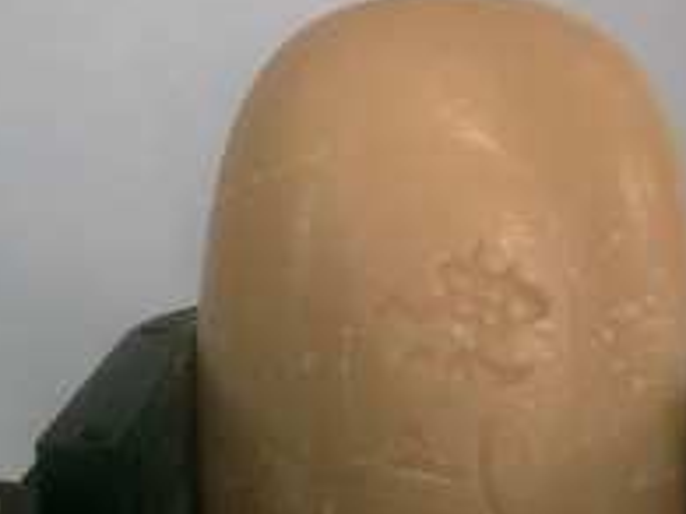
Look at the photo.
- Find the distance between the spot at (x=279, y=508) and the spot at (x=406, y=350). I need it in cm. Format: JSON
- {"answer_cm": 2}
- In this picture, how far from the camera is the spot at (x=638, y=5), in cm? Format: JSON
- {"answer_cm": 16}
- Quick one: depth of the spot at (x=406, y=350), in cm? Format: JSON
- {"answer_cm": 8}
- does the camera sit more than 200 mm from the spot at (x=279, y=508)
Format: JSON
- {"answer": false}
